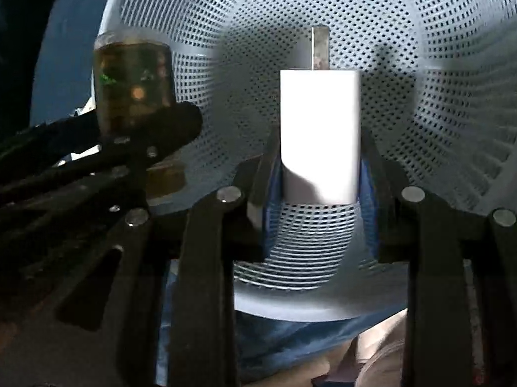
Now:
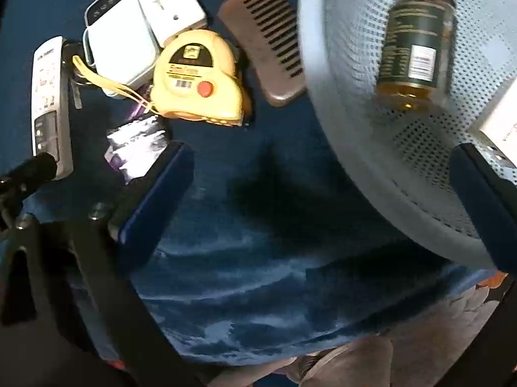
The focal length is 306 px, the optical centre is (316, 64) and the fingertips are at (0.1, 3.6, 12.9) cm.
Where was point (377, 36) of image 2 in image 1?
[202, 90]
